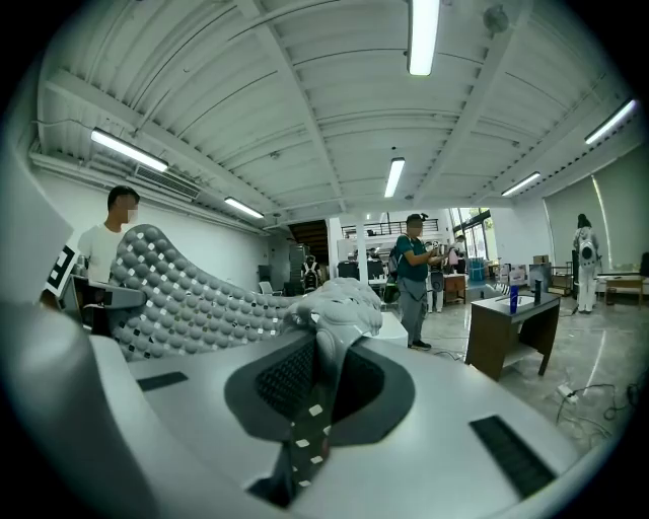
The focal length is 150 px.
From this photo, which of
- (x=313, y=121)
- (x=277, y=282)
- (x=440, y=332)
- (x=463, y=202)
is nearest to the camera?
(x=313, y=121)

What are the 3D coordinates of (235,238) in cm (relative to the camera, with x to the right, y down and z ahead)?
(-285.5, -59.4, 439.8)

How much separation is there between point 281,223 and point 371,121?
3745 mm

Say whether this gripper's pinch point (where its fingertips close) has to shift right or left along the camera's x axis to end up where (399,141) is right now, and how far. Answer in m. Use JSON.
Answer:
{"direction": "right", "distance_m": 1.061}

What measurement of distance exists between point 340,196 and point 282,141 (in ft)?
5.643

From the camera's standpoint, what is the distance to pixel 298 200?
3.656 m

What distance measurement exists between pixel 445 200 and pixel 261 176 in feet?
15.471

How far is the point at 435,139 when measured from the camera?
162.3 cm

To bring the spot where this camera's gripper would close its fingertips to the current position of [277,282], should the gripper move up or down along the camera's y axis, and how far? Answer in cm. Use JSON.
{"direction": "down", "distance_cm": 92.4}

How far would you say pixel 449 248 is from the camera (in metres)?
1.254

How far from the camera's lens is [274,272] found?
5.862 m

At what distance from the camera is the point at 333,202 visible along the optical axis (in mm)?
3981

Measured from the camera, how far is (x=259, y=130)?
1.519 meters

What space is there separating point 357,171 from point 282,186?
5.057 ft

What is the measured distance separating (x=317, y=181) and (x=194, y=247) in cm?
333.7

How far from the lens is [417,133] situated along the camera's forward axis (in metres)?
1.585

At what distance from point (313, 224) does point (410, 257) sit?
158.78 inches

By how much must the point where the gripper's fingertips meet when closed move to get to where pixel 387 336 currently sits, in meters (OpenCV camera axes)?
(0.507, 0.588, 1.014)

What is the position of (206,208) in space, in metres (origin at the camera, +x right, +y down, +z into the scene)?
(-3.111, -1.278, 3.275)

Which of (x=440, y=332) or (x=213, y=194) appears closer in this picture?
(x=440, y=332)

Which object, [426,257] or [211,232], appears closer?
[426,257]

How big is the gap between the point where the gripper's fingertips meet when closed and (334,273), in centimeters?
452.6

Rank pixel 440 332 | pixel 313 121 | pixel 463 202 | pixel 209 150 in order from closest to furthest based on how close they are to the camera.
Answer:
pixel 313 121 < pixel 209 150 < pixel 440 332 < pixel 463 202

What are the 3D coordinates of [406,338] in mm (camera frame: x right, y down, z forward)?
(640, 648, 1068)

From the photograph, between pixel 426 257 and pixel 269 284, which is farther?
pixel 269 284

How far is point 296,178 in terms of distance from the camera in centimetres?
275.4

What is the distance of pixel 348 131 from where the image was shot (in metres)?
1.671
